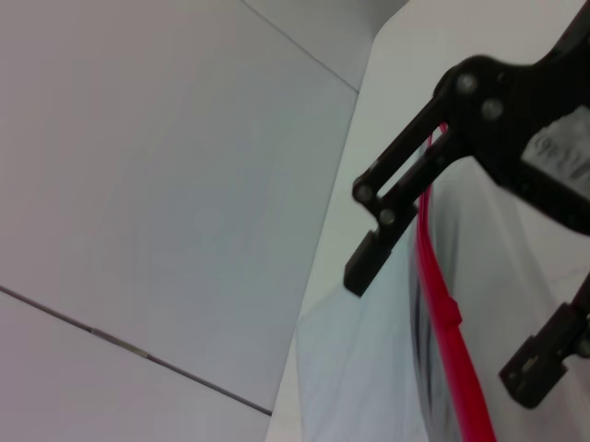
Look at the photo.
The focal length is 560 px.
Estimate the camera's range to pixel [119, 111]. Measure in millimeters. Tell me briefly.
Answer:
Looking through the camera, pixel [119, 111] is about 482mm away.
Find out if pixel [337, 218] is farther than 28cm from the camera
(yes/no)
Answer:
Yes
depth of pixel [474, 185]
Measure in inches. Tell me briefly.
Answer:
In this image, the depth of pixel [474, 185] is roughly 15.4in.
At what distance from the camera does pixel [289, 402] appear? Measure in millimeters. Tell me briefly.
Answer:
In this image, the depth of pixel [289, 402] is roughly 453mm.
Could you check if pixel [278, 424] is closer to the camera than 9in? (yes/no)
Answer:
No
